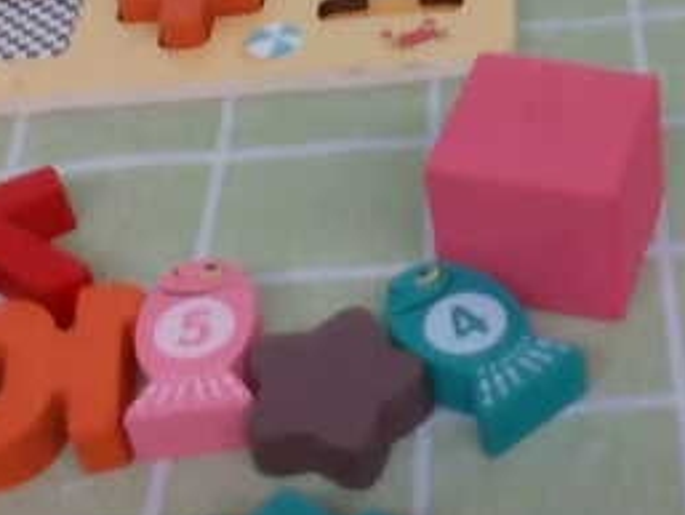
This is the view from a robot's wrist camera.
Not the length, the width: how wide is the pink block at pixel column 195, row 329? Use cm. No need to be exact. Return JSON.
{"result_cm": 2}
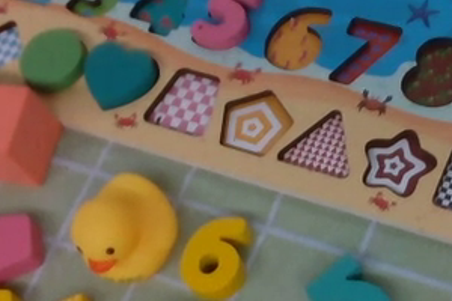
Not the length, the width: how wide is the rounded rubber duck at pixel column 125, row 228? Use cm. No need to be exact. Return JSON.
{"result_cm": 5}
